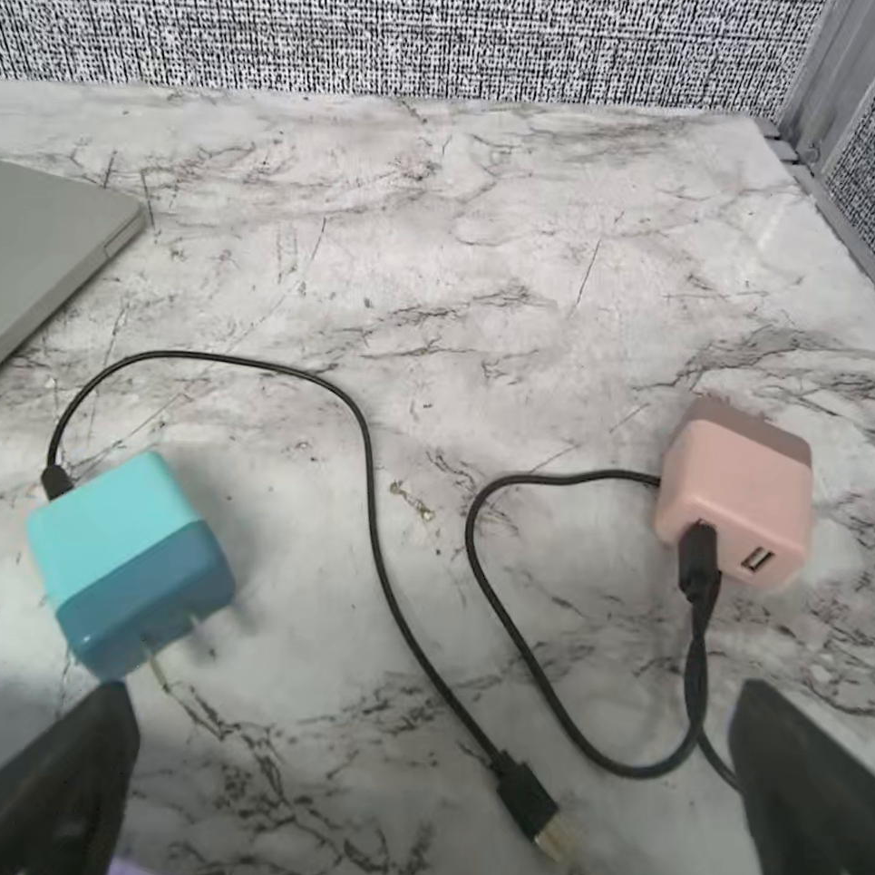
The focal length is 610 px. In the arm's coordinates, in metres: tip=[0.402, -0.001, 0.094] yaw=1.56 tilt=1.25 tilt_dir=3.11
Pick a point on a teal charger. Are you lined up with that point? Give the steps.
Teal charger: pixel (123, 546)
Spot straight below the gripper: (421, 842)
Gap right in the picture ≈ -0.084 m
Gap up in the picture ≈ 0.055 m
Picture right, in the arm's axes = (cos(yaw), sin(yaw)) = (cos(1.56), sin(1.56)) = (0.011, 1.000)
Picture up, in the arm's axes = (-sin(yaw), cos(yaw)) = (-1.000, 0.011)
Move = gap right * picture right + gap up * picture up = -0.084 * (0.011, 1.000) + 0.055 * (-1.000, 0.011) = (-0.056, -0.083) m
Target = tip + move = (0.402, -0.001) + (-0.056, -0.083) = (0.346, -0.084) m
Length of the move = sqrt((-0.056)^2 + (-0.083)^2) = 0.100 m
Lined up (within 0.02 m)? 0.100 >= 0.02, so no
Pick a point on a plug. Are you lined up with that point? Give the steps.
Plug: pixel (740, 478)
Spot straight below the gripper: (421, 842)
Gap right in the picture ≈ 0.098 m
Gap up in the picture ≈ 0.085 m
Picture right, in the arm's axes = (cos(yaw), sin(yaw)) = (cos(1.56), sin(1.56)) = (0.011, 1.000)
Picture up, in the arm's axes = (-sin(yaw), cos(yaw)) = (-1.000, 0.011)
Move = gap right * picture right + gap up * picture up = 0.098 * (0.011, 1.000) + 0.085 * (-1.000, 0.011) = (-0.084, 0.099) m
Target = tip + move = (0.402, -0.001) + (-0.084, 0.099) = (0.318, 0.098) m
Length of the move = sqrt((-0.084)^2 + 0.099^2) = 0.130 m
Lined up (within 0.02 m)? 0.130 >= 0.02, so no
